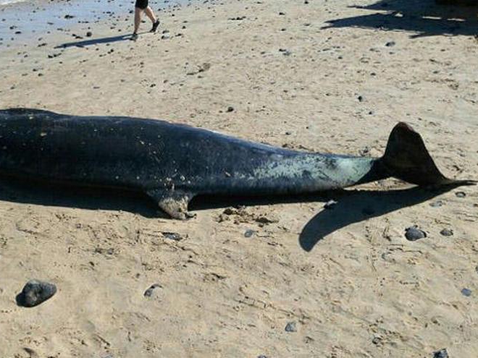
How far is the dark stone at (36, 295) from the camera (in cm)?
402.7
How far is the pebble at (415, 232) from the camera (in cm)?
434.4
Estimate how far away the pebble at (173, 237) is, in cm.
468.0
